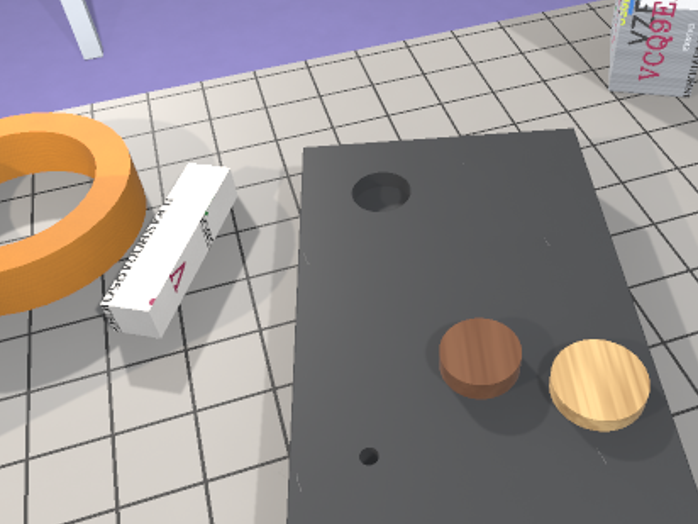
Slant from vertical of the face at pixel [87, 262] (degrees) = 0
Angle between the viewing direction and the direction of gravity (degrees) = 43
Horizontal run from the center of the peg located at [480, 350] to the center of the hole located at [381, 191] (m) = 0.09
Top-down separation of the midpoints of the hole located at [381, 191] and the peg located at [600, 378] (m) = 0.12
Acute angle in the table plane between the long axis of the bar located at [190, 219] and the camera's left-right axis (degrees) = 75
